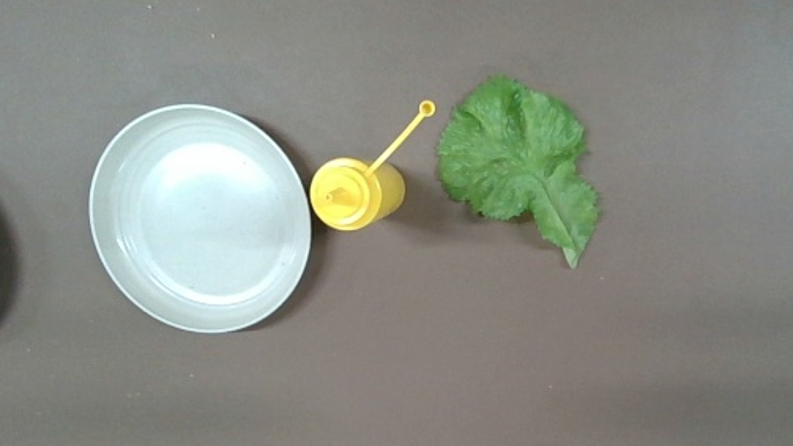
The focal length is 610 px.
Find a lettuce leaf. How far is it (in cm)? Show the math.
Pixel: (510, 144)
Edge pixels: (452, 119), (597, 201)
Size in pixels = √((597 - 452)² + (201 - 119)²) = 167 px
Physical size ≈ 14.2 cm
Depth = focal length × physical size / size in pixels = 610 × 14.2 / 167 = 51.9 cm
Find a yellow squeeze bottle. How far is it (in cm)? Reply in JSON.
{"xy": [352, 194], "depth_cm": 39.0}
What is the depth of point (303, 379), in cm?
58.3
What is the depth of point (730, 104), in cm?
50.3
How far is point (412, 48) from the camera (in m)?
0.510
